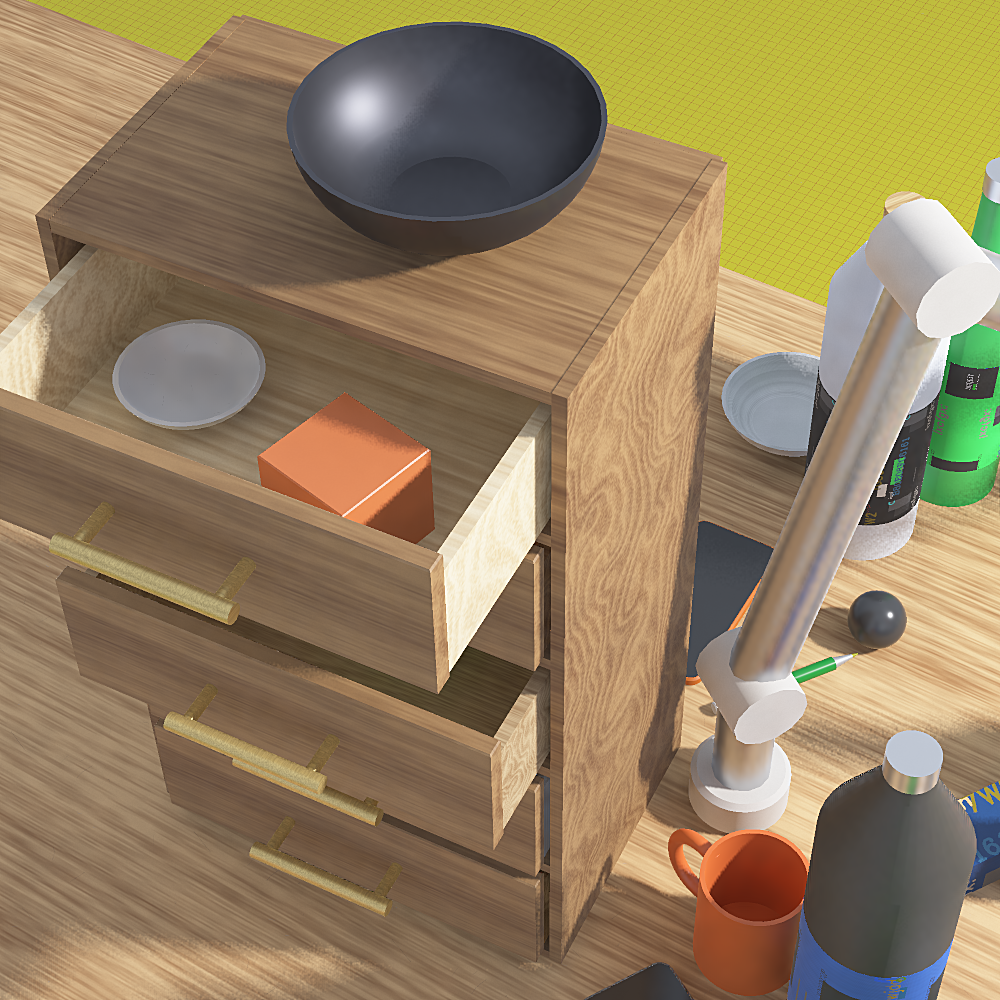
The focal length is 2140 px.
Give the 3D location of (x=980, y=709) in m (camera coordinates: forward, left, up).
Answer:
(1.525, -0.343, -0.150)

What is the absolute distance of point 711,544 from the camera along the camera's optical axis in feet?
5.322

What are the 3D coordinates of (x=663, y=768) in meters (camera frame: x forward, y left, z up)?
(1.481, -0.113, -0.186)

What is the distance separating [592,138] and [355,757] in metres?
0.372

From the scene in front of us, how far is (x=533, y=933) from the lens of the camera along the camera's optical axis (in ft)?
4.449

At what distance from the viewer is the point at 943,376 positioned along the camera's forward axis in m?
1.563

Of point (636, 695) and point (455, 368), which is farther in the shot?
point (636, 695)

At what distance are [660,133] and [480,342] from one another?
7.209 feet

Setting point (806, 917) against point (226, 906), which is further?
point (226, 906)

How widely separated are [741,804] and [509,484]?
0.493 m

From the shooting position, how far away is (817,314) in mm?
1804

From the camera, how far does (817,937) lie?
4.004 ft

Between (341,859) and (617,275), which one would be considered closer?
(617,275)

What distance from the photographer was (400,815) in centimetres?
133.1

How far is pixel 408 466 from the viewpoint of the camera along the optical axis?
1034 millimetres

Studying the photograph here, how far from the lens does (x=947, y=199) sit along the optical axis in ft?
10.021

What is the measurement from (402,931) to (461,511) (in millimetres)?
425

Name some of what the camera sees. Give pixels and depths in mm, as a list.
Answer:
- bottle [884, 881]: 1148 mm
- bowl [447, 135]: 1129 mm
